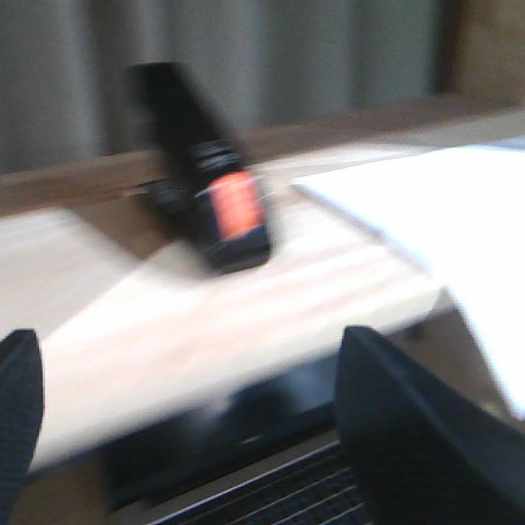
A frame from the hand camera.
Q1. How far to the side of the end effector does the paper lie?
1. 176 millimeters left 2. 176 millimeters right
A1. 2

Q2. In the direction the fingers point, how far is the paper ahead of the jaws?
1. 311 millimeters 2. 208 millimeters
A2. 2

